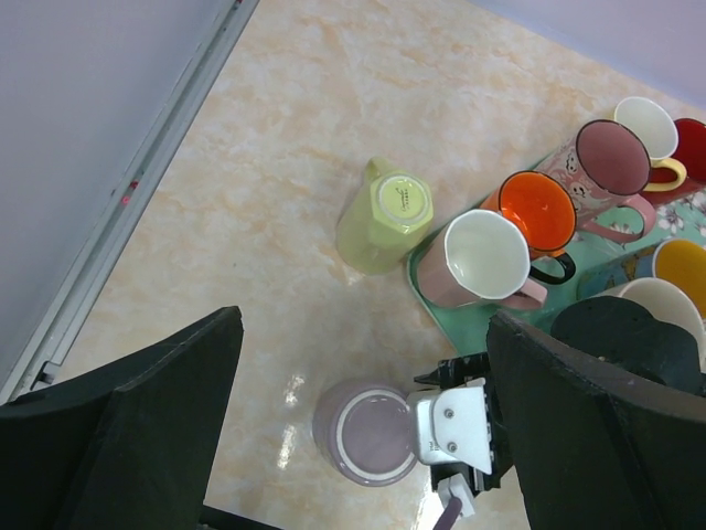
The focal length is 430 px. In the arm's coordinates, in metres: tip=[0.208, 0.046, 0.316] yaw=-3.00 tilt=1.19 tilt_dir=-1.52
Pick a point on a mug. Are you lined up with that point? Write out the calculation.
Mug: at (601, 166)
Where the gripper would land if it went straight down: (298, 375)
Offset right in the image ≈ 0.286 m
Offset up in the image ≈ 0.199 m
Image right, in the arm's axes = (cos(yaw), sin(yaw)) = (cos(-3.00), sin(-3.00)) = (-0.990, -0.141)
Image up, in the arm's axes = (-sin(yaw), cos(yaw)) = (0.141, -0.990)
Move = offset right × image right + offset up × image up = 0.286 × (-0.990, -0.141) + 0.199 × (0.141, -0.990) = (-0.255, -0.237) m
Target = tip + move = (0.208, 0.046) + (-0.255, -0.237) = (-0.047, -0.191) m
Length of the move = √((-0.255)² + (-0.237)²) = 0.348 m
Lined up (within 0.02 m)? 0.348 ≥ 0.02, so no
